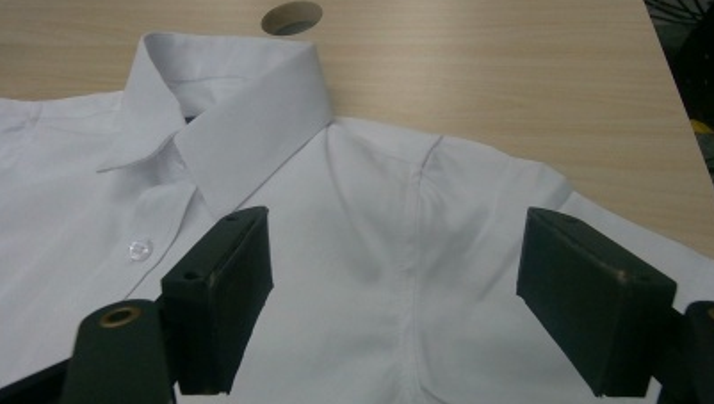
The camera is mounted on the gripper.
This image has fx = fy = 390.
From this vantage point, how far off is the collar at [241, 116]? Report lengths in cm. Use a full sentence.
Along the camera's viewing axis, the collar at [241, 116] is 19.8 cm out.
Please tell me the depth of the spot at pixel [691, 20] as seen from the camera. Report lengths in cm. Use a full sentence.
The camera is separated from the spot at pixel [691, 20] by 124.6 cm.
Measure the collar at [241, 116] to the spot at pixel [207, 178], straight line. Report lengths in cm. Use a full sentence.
The segment joining the collar at [241, 116] and the spot at pixel [207, 178] has a length of 3.6 cm.
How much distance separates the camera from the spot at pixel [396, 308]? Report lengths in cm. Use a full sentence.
The distance from the camera to the spot at pixel [396, 308] is 16.2 cm.
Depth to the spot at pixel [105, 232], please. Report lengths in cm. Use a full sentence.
Looking through the camera, the spot at pixel [105, 232] is about 20.7 cm away.
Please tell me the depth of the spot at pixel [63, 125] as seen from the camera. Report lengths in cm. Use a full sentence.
From where the picture was taken, the spot at pixel [63, 125] is about 26.1 cm away.
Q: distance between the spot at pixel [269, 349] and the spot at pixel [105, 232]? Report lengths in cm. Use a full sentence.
The spot at pixel [269, 349] and the spot at pixel [105, 232] sit about 11.8 cm from each other.
